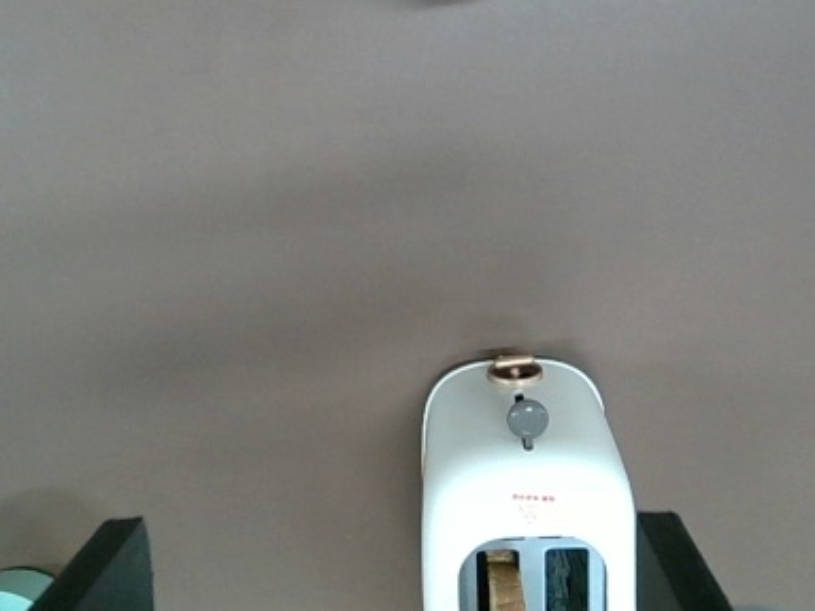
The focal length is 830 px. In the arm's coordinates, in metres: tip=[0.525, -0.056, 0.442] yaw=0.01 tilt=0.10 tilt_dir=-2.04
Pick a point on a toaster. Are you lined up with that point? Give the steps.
Toaster: at (524, 556)
Spot straight below the gripper: (454, 186)
Offset right in the picture ≈ 0.047 m
Offset up in the picture ≈ -0.224 m
Picture right, in the arm's axes = (cos(yaw), sin(yaw)) = (cos(0.01), sin(0.01)) = (1.000, 0.010)
Picture up, in the arm's axes = (-sin(yaw), cos(yaw)) = (-0.010, 1.000)
Move = offset right × picture right + offset up × picture up = 0.047 × (1.000, 0.010) + (-0.224) × (-0.010, 1.000) = (0.049, -0.224) m
Goal = tip + move = (0.525, -0.056) + (0.049, -0.224) = (0.574, -0.280) m
Distance to move = √(0.049² + (-0.224)²) = 0.229 m
Lined up (within 0.02 m)? 0.229 ≥ 0.02, so no
